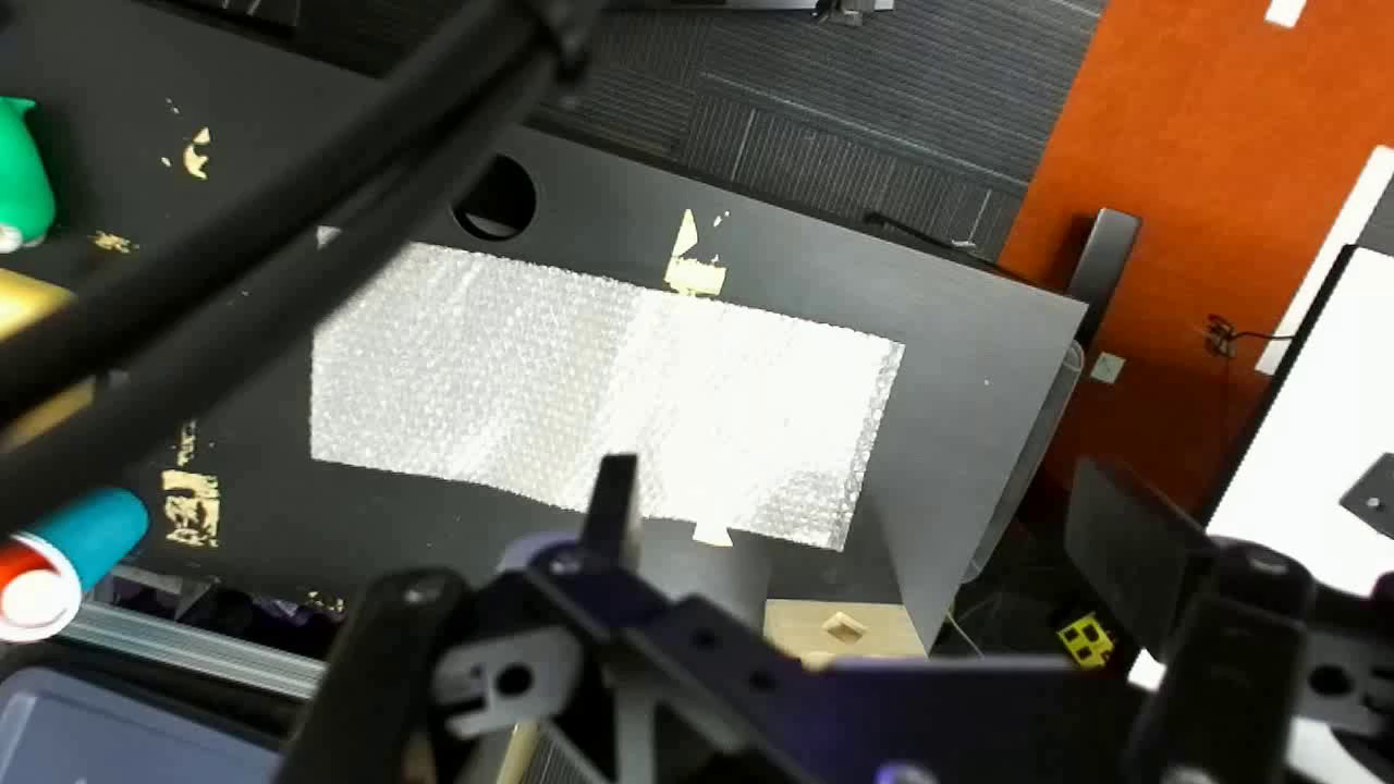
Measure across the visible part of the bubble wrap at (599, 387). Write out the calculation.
Real size ≈ 21.9 cm
Edges: (575, 509), (620, 283)
Size in pixels = √((620 − 575)² + (509 − 283)²) = 230 px
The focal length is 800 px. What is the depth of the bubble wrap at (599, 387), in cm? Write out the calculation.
Depth = focal length × real size ÷ size in pixels = 800 × 21.9 ÷ 230 = 76.2 cm
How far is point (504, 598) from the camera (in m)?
0.12
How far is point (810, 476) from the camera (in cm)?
77.1
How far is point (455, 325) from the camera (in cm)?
70.3
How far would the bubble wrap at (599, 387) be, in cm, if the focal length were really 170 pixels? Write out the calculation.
Depth = focal length × real size ÷ size in pixels = 170 × 21.9 ÷ 230 = 16.2 cm
